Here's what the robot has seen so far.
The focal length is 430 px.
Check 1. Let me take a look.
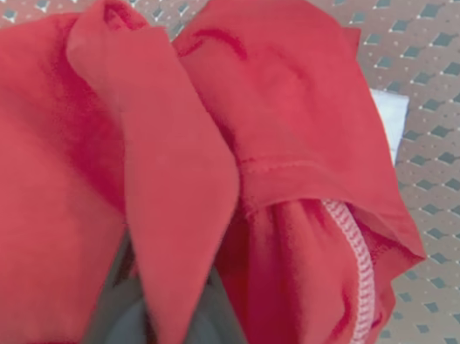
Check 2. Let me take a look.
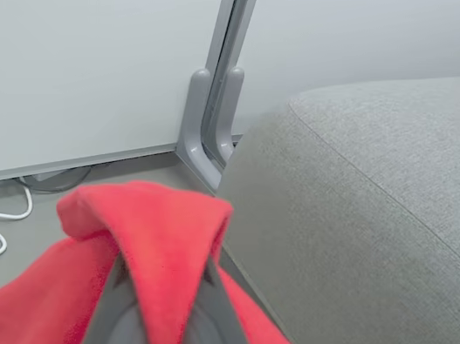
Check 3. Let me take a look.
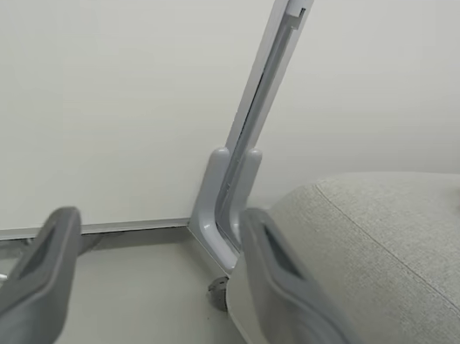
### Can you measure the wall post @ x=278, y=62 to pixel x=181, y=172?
25.7cm

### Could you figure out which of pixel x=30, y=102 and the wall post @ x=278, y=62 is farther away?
The wall post @ x=278, y=62

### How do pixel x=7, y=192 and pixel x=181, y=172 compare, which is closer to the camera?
Pixel x=7, y=192

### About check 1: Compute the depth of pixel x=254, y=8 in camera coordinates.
19.1cm

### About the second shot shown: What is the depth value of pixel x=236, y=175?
58.3cm

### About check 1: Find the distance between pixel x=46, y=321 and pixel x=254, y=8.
15.3cm

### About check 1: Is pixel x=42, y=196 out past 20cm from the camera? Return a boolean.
False

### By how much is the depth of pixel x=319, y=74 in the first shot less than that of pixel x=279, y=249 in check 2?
33.6cm

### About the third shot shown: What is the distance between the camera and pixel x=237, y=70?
72.9cm

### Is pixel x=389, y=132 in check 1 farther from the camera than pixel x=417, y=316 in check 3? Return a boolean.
False

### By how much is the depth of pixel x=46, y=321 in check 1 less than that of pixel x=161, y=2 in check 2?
52.5cm

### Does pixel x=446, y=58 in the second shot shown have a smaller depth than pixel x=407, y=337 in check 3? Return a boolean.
False

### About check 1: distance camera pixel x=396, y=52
19.8cm

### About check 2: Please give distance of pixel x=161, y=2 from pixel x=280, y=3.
23.7cm

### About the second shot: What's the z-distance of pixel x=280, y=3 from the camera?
79.2cm

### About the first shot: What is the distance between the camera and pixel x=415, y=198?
22.1cm

